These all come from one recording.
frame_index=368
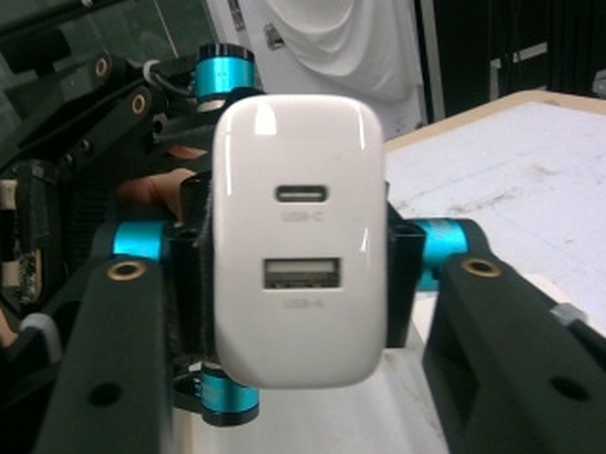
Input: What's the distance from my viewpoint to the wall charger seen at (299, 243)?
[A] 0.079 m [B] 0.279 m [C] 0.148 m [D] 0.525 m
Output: [A] 0.079 m
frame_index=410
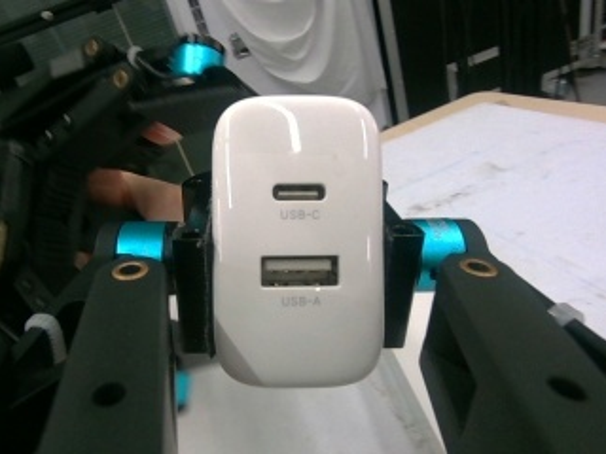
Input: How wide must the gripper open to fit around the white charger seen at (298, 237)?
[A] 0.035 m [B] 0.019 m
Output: [A] 0.035 m
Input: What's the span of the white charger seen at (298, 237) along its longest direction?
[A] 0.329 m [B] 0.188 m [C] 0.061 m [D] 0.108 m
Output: [C] 0.061 m
